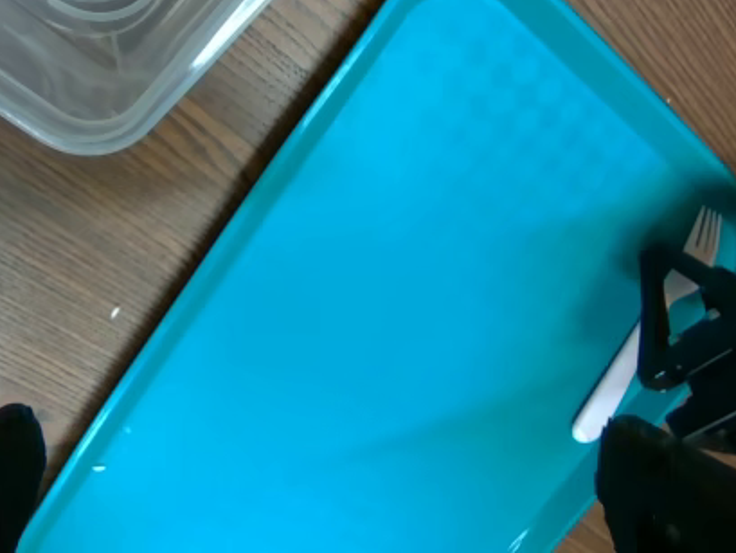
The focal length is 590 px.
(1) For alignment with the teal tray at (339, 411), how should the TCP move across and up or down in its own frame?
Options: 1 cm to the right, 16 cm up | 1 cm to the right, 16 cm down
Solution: 1 cm to the right, 16 cm down
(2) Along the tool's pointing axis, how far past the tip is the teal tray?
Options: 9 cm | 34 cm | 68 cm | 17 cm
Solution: 17 cm
